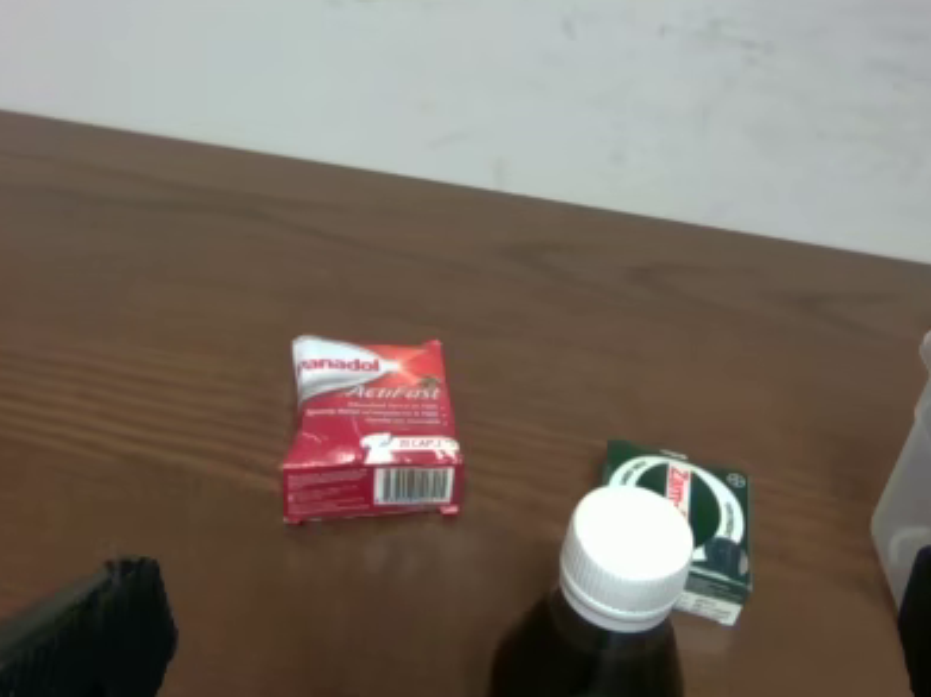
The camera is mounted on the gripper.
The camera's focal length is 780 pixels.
For a loop over y counting down from height-1 in top-left-origin pixel coordinates, which is reached first, the bottle near <589, 664> or the white cap near <625, 555>?
Options: the bottle | the white cap
the bottle
Which way, right or left, should you tell someone standing in front of the camera and facing it to turn so the white cap near <625, 555> is straight ahead?
Options: right | left
left
If you stood beside the camera facing the same way as the lens, which side is the green Zam-Buk box near <705, 491> on, left or right?
Options: left | right
right
Sweeping a ruler's edge top-to-bottom across the picture, which object does it meet first, the white cap near <625, 555> or the bottle near <589, 664>?
Options: the bottle | the white cap
the white cap
